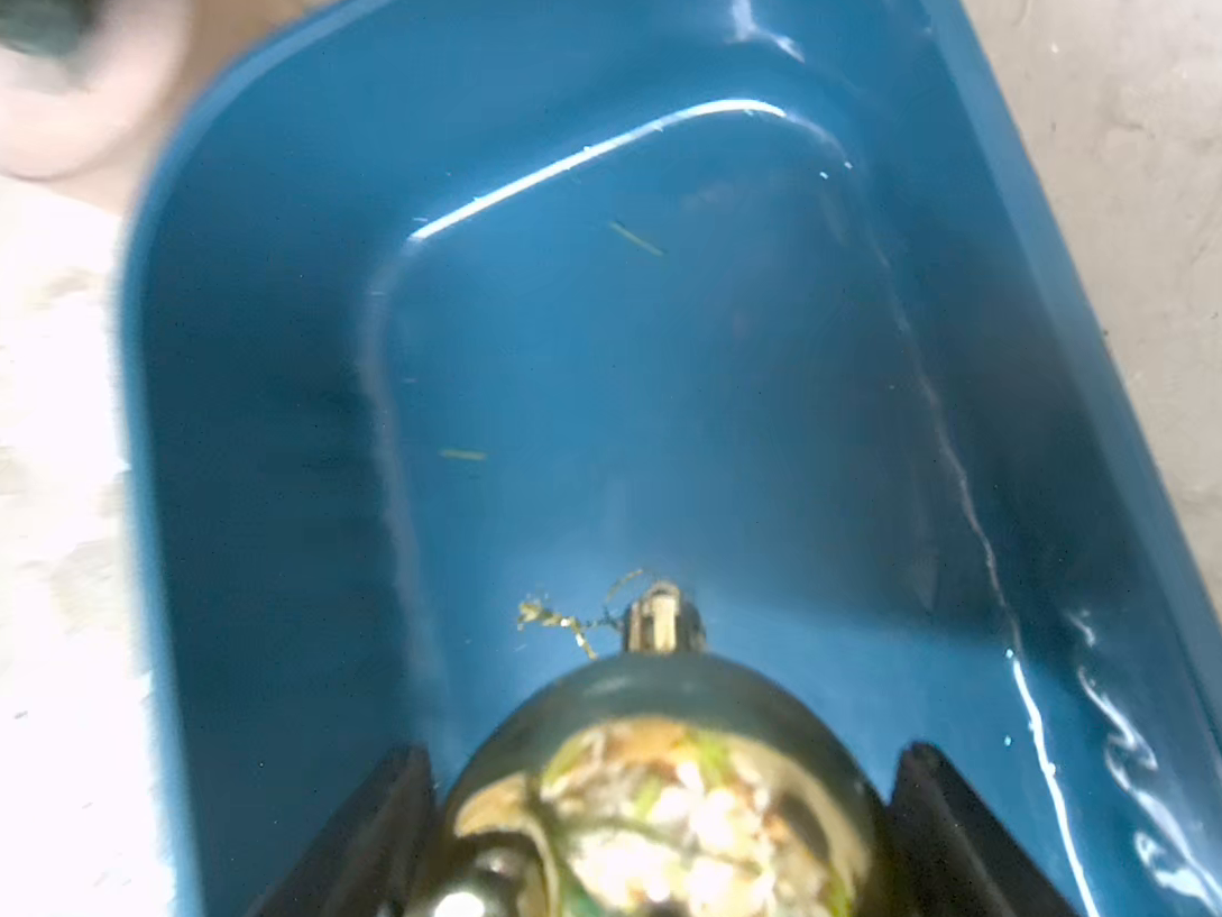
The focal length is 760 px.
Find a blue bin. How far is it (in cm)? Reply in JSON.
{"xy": [597, 283], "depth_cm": 19.2}
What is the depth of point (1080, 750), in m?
0.145
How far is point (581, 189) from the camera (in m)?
0.197
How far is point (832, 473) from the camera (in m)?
0.171
